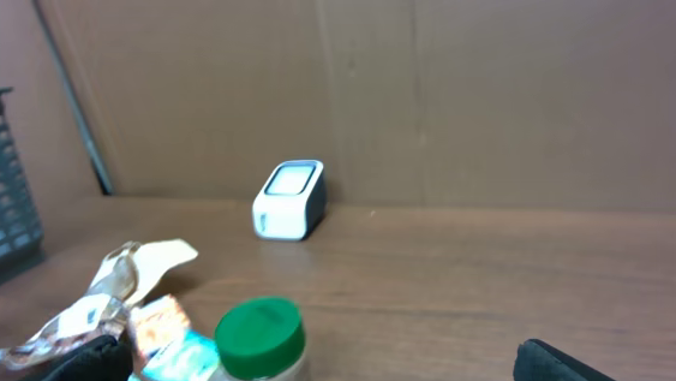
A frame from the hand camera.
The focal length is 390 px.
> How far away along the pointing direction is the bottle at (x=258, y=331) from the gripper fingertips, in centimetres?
14.9 centimetres
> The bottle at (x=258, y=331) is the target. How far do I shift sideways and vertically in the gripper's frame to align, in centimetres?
left 5.2 centimetres, then down 12.3 centimetres
